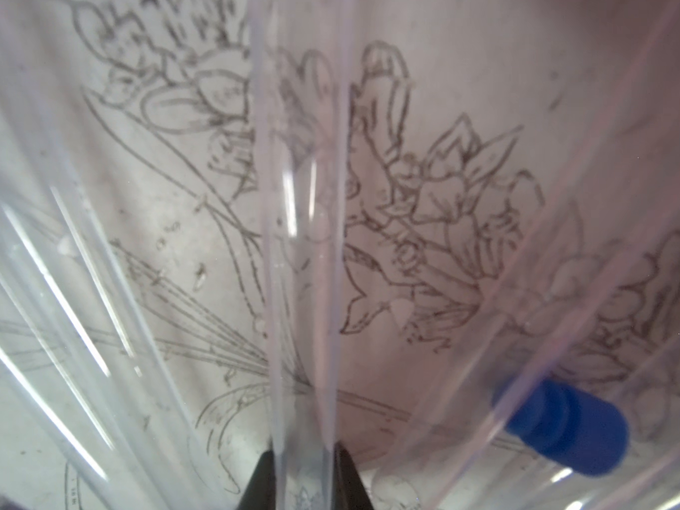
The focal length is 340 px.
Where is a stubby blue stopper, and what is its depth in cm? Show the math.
Pixel: (572, 426)
Endpoints: (555, 461), (588, 393)
Apparent size = √((588 - 555)² + (461 - 393)²) = 76 px
Real size ≈ 1.5 cm
Distance = focal length × real size / apparent size = 340 × 1.5 / 76 = 6.7 cm
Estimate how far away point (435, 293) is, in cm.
6.8
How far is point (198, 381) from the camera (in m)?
0.084
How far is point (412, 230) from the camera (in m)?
0.063
